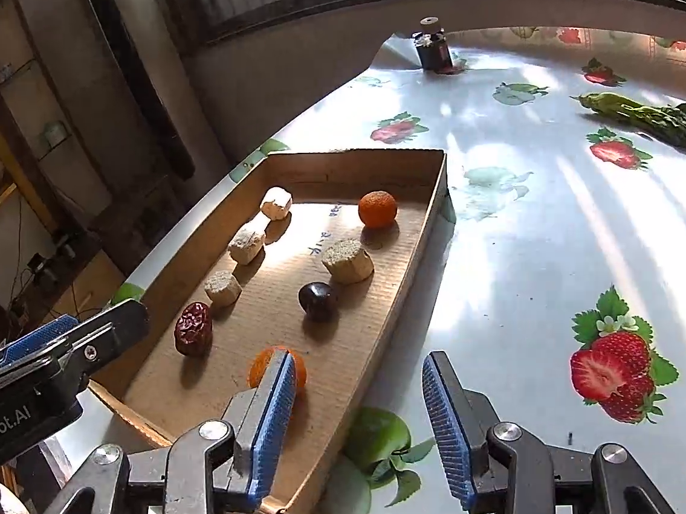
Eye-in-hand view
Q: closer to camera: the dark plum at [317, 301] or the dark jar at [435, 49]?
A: the dark plum
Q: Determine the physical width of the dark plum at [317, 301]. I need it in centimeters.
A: around 2.6 cm
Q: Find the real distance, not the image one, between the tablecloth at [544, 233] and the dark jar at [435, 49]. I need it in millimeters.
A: around 453 mm
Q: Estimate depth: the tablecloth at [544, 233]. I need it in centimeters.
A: around 25.9 cm
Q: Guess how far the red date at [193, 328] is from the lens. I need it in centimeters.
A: around 25.0 cm
